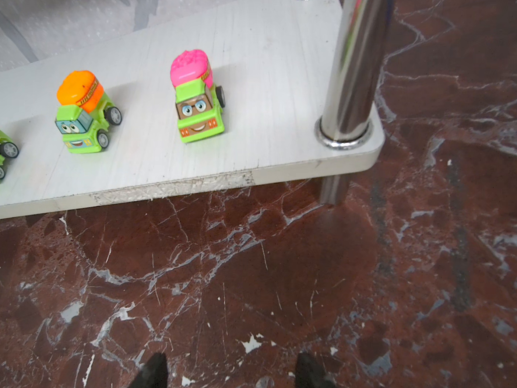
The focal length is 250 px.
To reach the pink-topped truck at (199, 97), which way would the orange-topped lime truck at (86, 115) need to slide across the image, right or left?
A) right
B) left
A

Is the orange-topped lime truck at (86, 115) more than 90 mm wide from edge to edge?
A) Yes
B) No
B

